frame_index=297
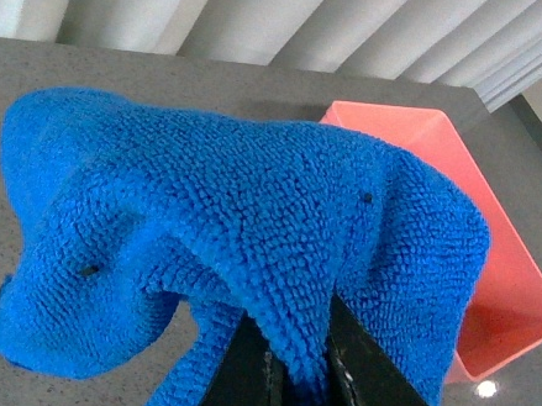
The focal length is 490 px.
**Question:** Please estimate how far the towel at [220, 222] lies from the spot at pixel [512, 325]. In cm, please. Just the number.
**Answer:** 64.7

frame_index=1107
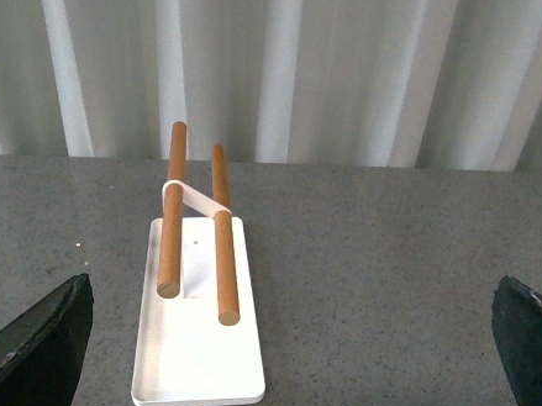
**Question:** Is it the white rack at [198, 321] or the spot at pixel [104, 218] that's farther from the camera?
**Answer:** spot at pixel [104, 218]

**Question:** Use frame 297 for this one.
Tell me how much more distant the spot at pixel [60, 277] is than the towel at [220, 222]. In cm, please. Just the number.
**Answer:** 2.5

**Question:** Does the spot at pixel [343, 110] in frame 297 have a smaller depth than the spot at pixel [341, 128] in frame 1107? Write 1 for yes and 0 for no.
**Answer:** 1

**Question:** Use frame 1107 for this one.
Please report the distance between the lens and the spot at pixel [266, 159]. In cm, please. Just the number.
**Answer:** 74.9

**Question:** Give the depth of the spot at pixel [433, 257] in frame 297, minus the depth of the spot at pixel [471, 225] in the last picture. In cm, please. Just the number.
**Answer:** -51.4

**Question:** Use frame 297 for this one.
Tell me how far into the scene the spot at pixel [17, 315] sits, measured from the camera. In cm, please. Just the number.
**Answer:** 11.5

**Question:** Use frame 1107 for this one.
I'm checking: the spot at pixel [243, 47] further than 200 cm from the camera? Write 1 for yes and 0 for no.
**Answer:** 0

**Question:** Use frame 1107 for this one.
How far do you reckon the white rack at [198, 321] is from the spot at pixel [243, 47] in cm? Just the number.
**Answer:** 38.6

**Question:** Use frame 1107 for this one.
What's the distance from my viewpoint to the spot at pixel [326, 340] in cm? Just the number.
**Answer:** 45.5

